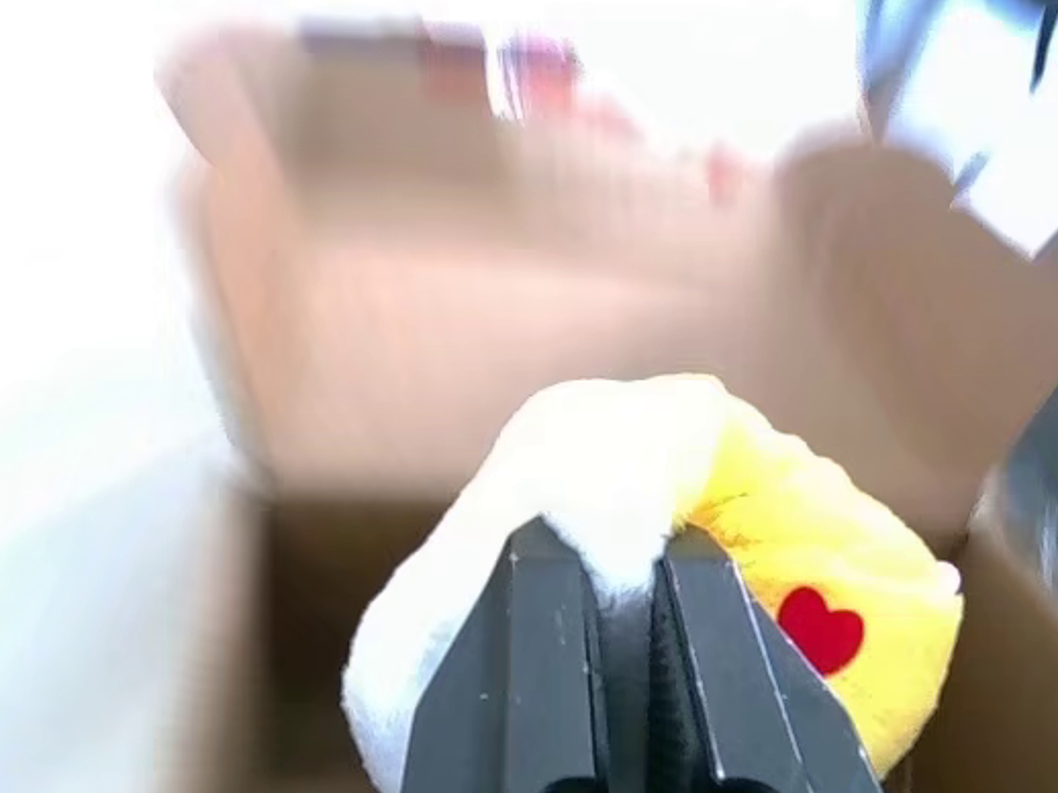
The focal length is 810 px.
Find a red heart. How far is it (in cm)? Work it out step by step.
Position in the image: (822, 632)
Endpoints: (789, 593), (852, 657)
Apparent span = √((852 − 789)² + (657 − 593)²) = 90 px
Physical span ≈ 1.2 cm
Depth = focal length × physical span ÷ apparent span = 810 × 1.2 ÷ 90 = 10.8 cm
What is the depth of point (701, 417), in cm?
10.3
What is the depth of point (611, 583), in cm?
7.6
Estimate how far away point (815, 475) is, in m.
0.111
